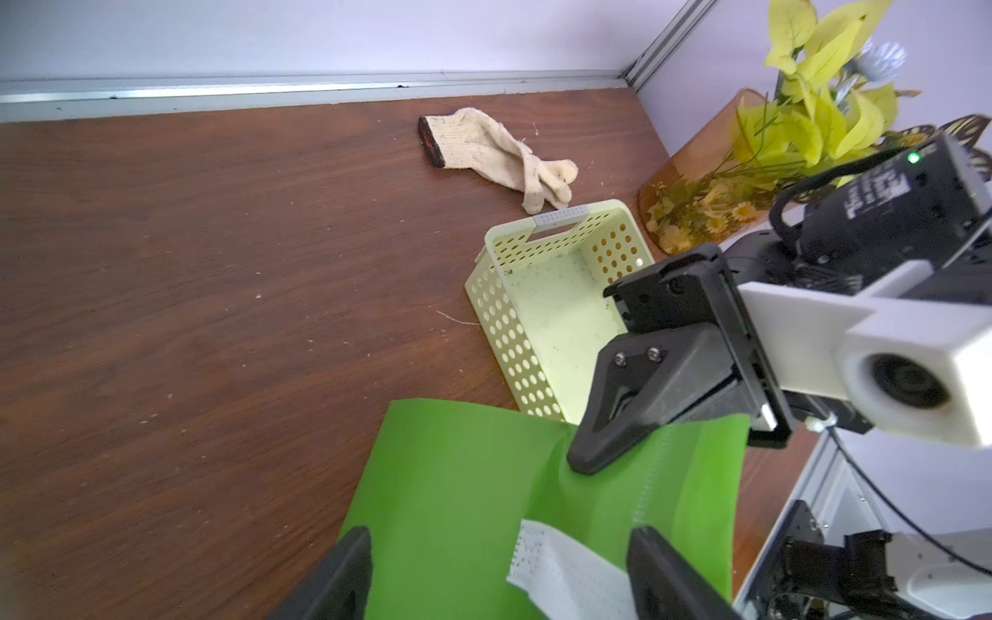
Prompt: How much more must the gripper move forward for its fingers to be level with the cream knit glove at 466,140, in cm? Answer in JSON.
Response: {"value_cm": 42.3}

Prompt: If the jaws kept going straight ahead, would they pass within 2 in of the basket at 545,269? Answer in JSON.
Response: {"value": false}

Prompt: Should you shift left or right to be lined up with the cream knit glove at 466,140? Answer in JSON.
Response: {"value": "left"}

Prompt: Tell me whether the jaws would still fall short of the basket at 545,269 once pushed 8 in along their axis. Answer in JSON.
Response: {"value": true}

